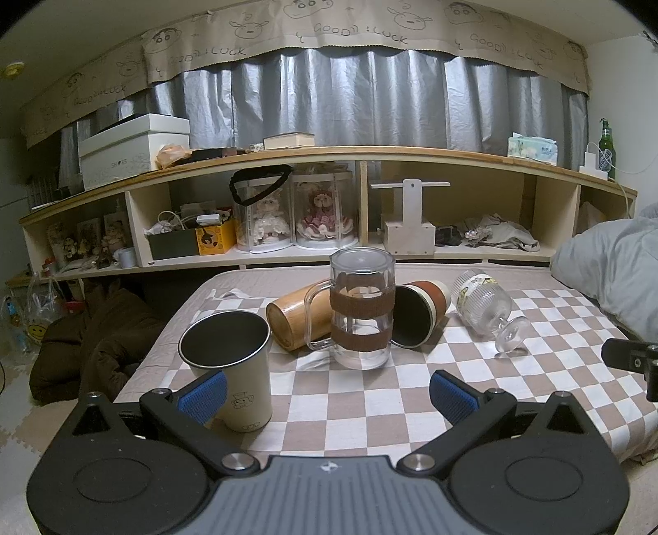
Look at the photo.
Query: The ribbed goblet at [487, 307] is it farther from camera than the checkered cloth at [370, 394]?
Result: yes
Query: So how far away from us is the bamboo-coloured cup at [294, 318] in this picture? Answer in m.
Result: 0.368 m
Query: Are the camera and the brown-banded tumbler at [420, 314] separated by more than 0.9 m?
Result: no
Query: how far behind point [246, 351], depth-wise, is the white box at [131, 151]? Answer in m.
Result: 0.382 m
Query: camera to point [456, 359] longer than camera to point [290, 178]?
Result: no
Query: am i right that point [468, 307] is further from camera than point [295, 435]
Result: yes
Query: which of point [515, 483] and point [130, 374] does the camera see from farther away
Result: point [130, 374]
